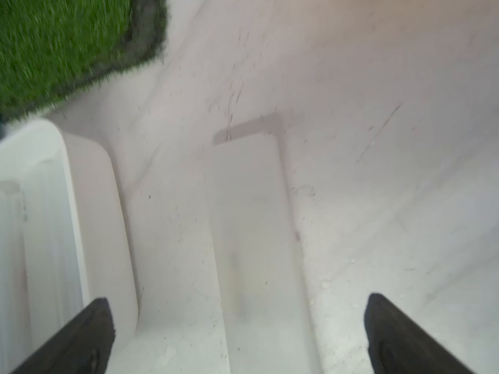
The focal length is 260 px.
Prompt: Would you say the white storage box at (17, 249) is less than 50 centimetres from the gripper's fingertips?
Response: Yep.

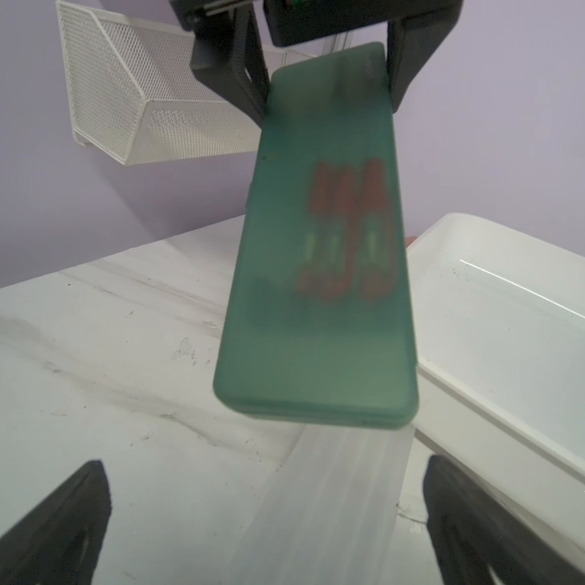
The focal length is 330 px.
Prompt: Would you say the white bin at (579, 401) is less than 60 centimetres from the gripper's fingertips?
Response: Yep.

